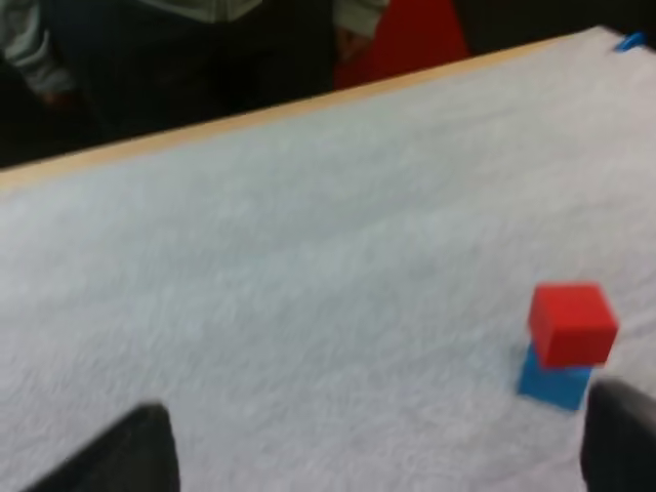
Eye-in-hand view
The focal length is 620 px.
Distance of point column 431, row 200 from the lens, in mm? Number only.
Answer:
611
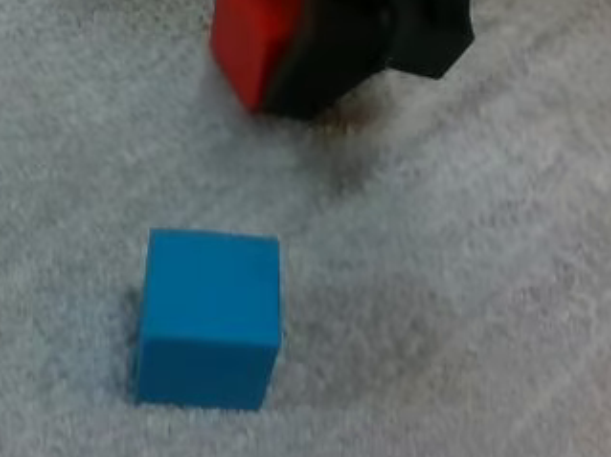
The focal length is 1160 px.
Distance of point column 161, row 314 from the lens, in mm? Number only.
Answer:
315
